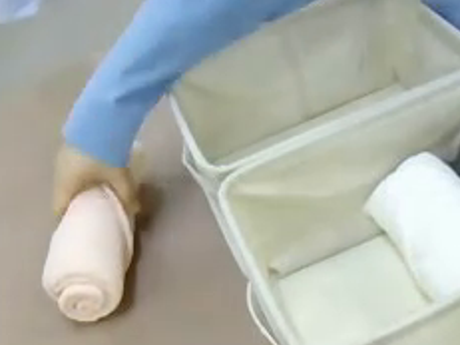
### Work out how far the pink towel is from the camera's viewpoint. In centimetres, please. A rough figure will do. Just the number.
67

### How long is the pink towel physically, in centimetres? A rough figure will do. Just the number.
14

